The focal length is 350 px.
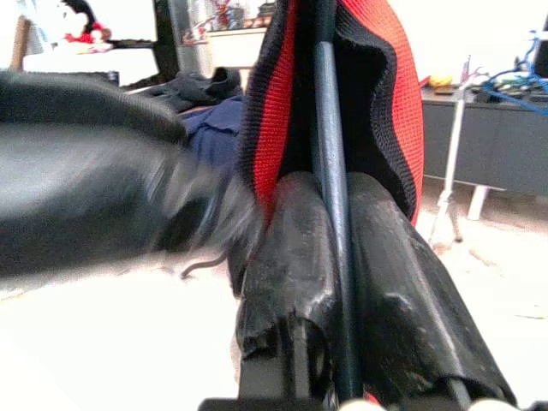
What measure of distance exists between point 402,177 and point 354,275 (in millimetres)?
49

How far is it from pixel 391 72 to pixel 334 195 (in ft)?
0.140

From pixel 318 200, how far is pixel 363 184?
1.2 cm

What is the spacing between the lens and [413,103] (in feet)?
0.328

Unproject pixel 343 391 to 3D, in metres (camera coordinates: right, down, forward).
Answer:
(0.012, 0.034, 0.061)

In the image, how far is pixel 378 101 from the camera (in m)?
0.094

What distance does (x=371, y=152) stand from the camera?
0.320ft

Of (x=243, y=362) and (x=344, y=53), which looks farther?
(x=344, y=53)

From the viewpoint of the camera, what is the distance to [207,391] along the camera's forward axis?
89.7cm

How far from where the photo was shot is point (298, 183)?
8.0 cm

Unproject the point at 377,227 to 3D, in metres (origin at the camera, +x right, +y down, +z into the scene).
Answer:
(0.019, 0.005, 0.064)

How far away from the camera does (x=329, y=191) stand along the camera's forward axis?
0.245 feet

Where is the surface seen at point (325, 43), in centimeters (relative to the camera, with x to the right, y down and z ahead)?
(1.3, -4.1, 8.9)

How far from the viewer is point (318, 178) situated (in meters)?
0.083

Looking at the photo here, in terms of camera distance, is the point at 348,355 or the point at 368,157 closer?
the point at 348,355

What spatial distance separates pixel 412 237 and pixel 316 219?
0.018m

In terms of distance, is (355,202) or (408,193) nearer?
(355,202)

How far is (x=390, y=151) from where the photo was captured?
0.097 meters

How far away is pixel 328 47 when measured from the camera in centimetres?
8.8
